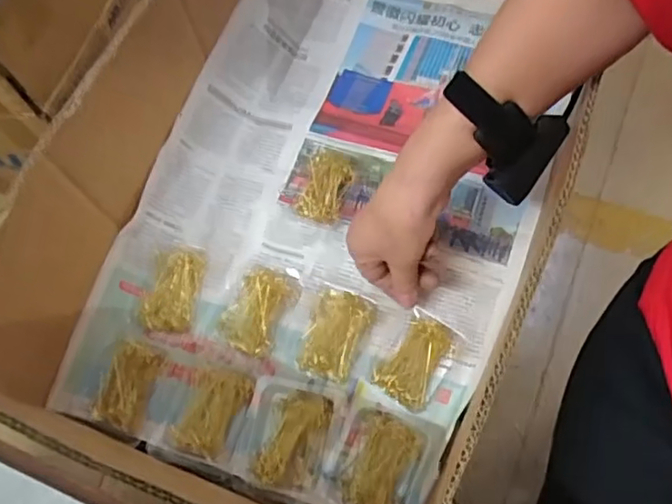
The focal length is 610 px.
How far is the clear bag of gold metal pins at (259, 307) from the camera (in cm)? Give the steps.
Opposite edges: (277, 270), (237, 350)
Real size ≈ 7.7 cm
Apparent size = √((277 − 237)² + (350 − 270)²) = 89 px
Distance = focal length × real size ÷ apparent size = 610 × 7.7 ÷ 89 = 52.8 cm
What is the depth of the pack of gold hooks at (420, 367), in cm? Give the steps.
Opposite edges: (441, 322), (393, 400)
Real size ≈ 7.7 cm
Apparent size = √((441 − 393)² + (400 − 322)²) = 92 px
Distance = focal length × real size ÷ apparent size = 610 × 7.7 ÷ 92 = 51.1 cm
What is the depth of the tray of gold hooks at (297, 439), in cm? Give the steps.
Opposite edges: (304, 387), (278, 494)
Real size ≈ 8.9 cm
Apparent size = √((304 − 278)² + (494 − 387)²) = 110 px
Distance = focal length × real size ÷ apparent size = 610 × 8.9 ÷ 110 = 49.4 cm
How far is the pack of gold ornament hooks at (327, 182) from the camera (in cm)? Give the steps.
Opposite edges: (338, 152), (312, 221)
Real size ≈ 6.9 cm
Apparent size = √((338 − 312)² + (221 − 152)²) = 74 px
Distance = focal length × real size ÷ apparent size = 610 × 6.9 ÷ 74 = 56.9 cm
